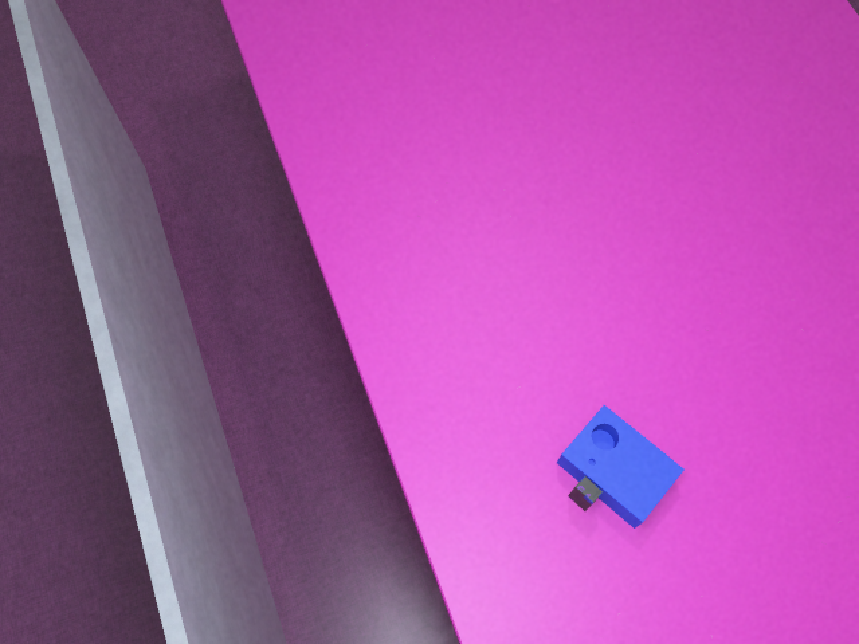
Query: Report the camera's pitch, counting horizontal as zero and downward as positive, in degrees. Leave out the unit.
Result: 67
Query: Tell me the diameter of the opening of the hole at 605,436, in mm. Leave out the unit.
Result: 33
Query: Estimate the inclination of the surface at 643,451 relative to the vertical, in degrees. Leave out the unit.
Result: 90
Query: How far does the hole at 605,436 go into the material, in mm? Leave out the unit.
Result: 29
